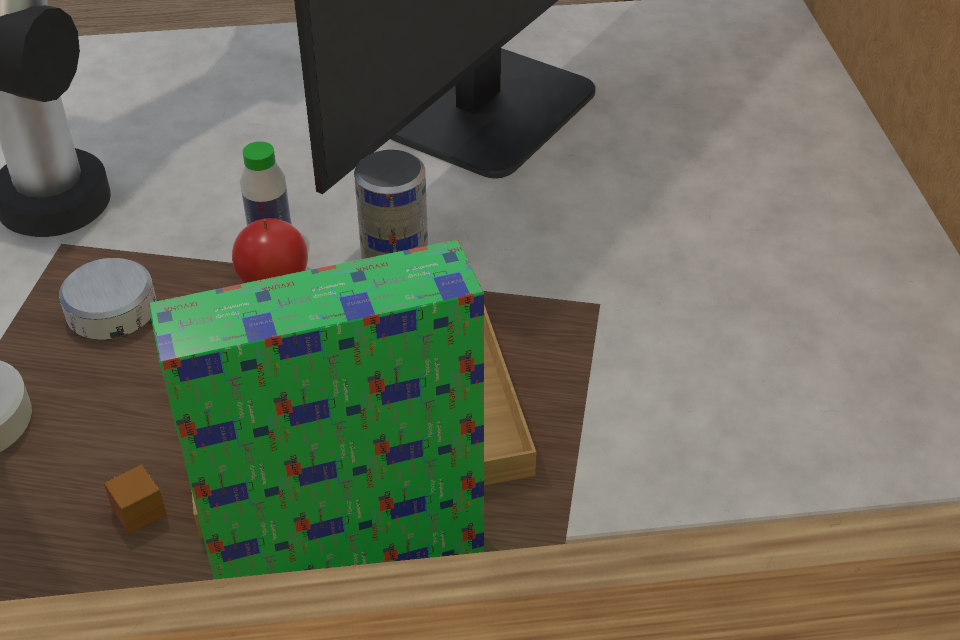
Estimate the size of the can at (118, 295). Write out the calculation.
Physical span ≈ 8.3 cm
Edge pixels: (63, 310), (153, 287)
Span in pixels = √((153 - 63)² + (310 - 287)²) = 93 px
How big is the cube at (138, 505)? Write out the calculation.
Physical span ≈ 4.5 cm
Edge pixels: (123, 474), (148, 524)
Span in pixels = √((148 - 123)² + (524 - 474)²) = 56 px
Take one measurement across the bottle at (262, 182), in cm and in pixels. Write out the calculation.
Physical span ≈ 7.5 cm
Edge pixels: (257, 141), (267, 217)
Span in pixels = √((267 - 257)² + (217 - 141)²) = 77 px
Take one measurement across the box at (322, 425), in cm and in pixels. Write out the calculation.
Physical span ≈ 20.0 cm
Edge pixels: (183, 454), (483, 393)
Span in pixels = √((483 - 183)² + (454 - 393)²) = 306 px
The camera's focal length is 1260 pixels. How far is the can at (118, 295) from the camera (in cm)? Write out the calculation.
Depth = focal length · physical span / span in pixels = 1260 · 8.3 / 93 = 112.5 cm
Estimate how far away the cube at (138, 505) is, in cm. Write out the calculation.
Depth = focal length · physical span / span in pixels = 1260 · 4.5 / 56 = 101.2 cm
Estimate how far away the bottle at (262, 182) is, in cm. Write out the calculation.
Depth = focal length · physical span / span in pixels = 1260 · 7.5 / 77 = 122.7 cm
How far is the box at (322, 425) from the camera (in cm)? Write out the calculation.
Depth = focal length · physical span / span in pixels = 1260 · 20.0 / 306 = 82.4 cm
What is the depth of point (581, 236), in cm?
128.4
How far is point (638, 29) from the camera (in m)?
1.578
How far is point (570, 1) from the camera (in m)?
3.219
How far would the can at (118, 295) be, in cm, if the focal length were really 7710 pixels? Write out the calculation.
Depth = focal length · physical span / span in pixels = 7710 · 8.3 / 93 = 688.1 cm
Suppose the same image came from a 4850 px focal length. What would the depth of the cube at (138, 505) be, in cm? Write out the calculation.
Depth = focal length · physical span / span in pixels = 4850 · 4.5 / 56 = 389.7 cm
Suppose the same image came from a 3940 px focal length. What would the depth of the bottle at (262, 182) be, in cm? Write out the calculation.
Depth = focal length · physical span / span in pixels = 3940 · 7.5 / 77 = 383.8 cm
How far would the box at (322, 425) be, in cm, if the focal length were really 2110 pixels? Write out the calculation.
Depth = focal length · physical span / span in pixels = 2110 · 20.0 / 306 = 137.9 cm
